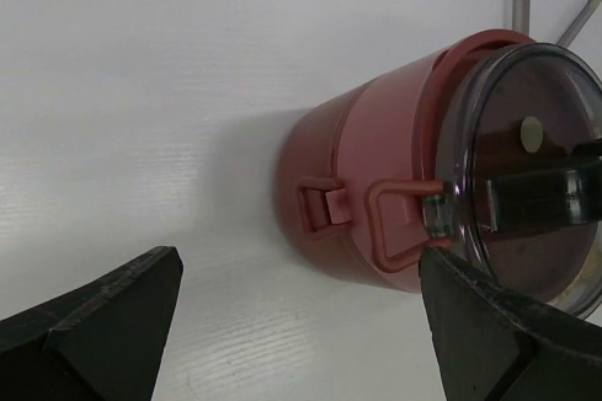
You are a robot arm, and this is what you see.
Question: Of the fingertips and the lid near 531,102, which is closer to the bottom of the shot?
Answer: the fingertips

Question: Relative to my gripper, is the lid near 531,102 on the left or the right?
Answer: right

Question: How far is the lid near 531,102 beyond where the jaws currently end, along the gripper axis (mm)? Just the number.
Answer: 98

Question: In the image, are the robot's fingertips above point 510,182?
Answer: no

